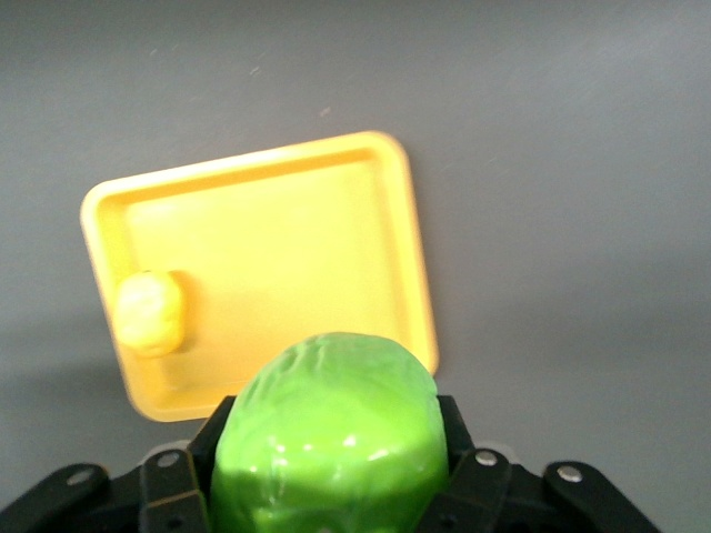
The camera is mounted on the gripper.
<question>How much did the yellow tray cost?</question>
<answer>Can't tell from the photo.</answer>
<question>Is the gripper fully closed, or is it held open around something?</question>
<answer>Held open around something.</answer>
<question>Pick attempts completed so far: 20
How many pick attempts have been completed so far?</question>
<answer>So far, 20 pick attempts have been completed.</answer>
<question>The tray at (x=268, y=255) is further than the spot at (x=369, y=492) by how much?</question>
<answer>by 35.2 centimetres</answer>
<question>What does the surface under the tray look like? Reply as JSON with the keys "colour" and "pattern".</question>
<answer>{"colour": "grey", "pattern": "plain"}</answer>
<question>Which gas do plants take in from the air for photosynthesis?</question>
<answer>Plants take in carbon dioxide for photosynthesis.</answer>
